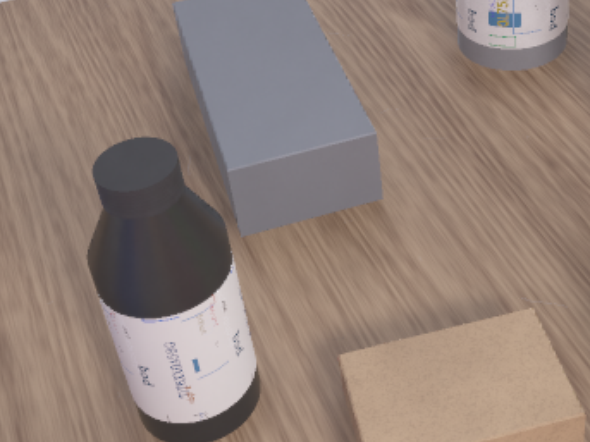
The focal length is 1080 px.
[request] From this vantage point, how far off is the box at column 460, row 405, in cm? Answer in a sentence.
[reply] That's 42.0 cm.
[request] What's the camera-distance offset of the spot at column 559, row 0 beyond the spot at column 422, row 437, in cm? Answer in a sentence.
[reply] It's 18.5 cm deeper.
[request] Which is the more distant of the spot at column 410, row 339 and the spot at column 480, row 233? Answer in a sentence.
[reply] The spot at column 480, row 233 is the farther one.
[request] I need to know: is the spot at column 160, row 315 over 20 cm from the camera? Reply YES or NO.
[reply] YES
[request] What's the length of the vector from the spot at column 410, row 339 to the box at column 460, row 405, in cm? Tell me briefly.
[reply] About 3.9 cm.
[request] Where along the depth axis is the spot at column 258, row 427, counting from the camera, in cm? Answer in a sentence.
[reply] Its depth is about 45.6 cm.
